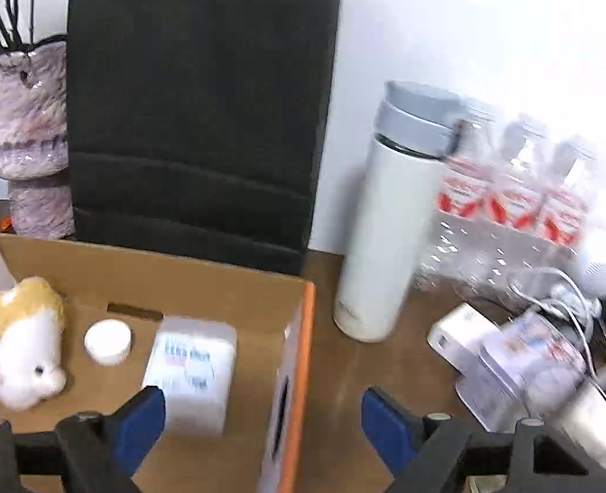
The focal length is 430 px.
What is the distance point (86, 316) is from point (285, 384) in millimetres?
207

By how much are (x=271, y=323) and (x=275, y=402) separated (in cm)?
8.1

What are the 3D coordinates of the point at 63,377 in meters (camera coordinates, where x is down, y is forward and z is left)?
(0.097, 0.282, 0.183)

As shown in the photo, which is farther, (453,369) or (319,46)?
(453,369)

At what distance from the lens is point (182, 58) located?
0.328 m

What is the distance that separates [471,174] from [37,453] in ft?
1.370

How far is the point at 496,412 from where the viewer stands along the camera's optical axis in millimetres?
315

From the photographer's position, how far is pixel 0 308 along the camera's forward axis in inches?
11.52

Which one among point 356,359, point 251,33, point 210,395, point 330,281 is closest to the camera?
point 210,395

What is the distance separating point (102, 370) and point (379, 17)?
41.1 cm

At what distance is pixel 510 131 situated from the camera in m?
0.403

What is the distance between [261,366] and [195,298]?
8.3cm

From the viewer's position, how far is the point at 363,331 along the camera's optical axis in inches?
15.48

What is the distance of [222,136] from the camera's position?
0.357m

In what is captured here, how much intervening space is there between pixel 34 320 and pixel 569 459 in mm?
349

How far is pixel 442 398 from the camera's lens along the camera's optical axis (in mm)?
354

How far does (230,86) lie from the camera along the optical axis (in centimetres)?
33.2

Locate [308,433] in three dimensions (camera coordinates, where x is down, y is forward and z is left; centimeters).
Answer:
(14.2, 30.9, -0.6)

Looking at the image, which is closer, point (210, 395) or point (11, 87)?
point (210, 395)

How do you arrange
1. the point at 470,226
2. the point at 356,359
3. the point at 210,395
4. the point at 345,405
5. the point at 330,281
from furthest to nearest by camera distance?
the point at 330,281, the point at 470,226, the point at 356,359, the point at 345,405, the point at 210,395

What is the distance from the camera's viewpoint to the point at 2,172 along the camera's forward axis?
0.386 meters

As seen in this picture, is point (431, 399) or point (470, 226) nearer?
point (431, 399)

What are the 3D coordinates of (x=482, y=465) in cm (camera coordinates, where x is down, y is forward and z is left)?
(4.7, 8.1, -4.1)
